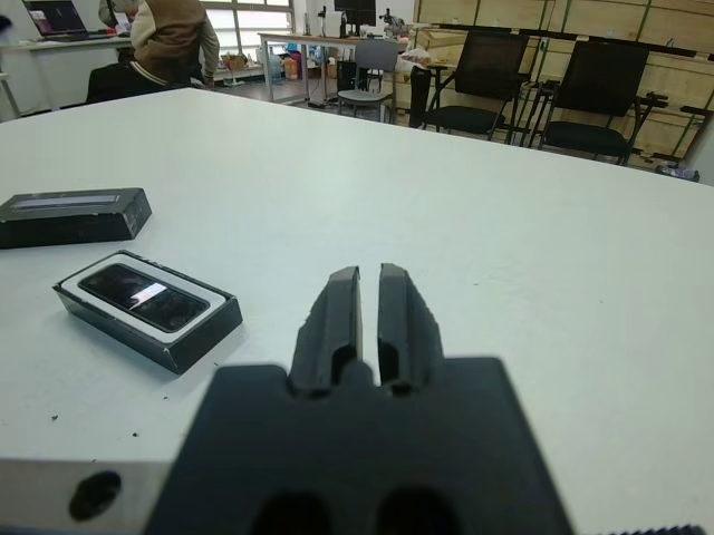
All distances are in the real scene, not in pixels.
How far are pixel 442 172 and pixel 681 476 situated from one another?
444mm

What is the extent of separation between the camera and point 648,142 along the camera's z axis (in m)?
2.549

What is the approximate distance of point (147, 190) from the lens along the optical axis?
37.6 centimetres

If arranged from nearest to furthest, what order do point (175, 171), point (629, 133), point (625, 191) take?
point (175, 171) < point (625, 191) < point (629, 133)

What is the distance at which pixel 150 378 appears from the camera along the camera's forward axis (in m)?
0.181

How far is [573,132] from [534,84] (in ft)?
2.174

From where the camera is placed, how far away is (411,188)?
44.1 cm

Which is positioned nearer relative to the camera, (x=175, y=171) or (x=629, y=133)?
(x=175, y=171)

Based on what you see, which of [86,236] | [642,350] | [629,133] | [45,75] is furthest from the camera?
[629,133]

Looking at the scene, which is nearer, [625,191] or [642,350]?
[642,350]

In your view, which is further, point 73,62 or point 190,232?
point 73,62

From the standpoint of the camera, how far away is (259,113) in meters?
0.749

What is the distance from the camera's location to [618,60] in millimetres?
2230

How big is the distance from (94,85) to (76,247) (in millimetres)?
2263

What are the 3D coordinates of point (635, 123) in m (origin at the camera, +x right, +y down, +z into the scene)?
(1.931, -1.179, 2.354)

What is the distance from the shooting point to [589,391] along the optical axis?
194 millimetres

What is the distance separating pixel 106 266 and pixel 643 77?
135.60 inches

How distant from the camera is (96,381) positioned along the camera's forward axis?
17.7 centimetres

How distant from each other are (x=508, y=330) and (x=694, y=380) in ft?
0.382

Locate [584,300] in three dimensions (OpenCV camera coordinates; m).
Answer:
(0.174, 0.012, 0.267)

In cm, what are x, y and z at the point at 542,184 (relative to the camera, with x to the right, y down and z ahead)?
(26.0, -15.1, 49.3)

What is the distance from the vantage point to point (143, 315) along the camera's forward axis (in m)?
0.188

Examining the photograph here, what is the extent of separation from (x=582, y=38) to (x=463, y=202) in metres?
3.069
